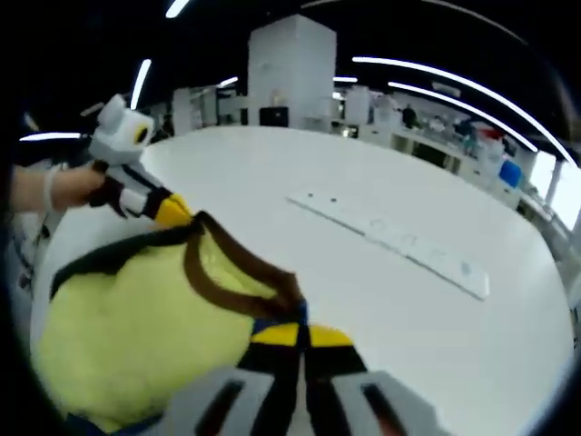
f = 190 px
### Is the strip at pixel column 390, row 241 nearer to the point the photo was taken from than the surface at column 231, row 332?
no

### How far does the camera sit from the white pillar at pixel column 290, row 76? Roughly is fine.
187 centimeters

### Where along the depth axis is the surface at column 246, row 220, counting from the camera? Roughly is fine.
23 centimeters

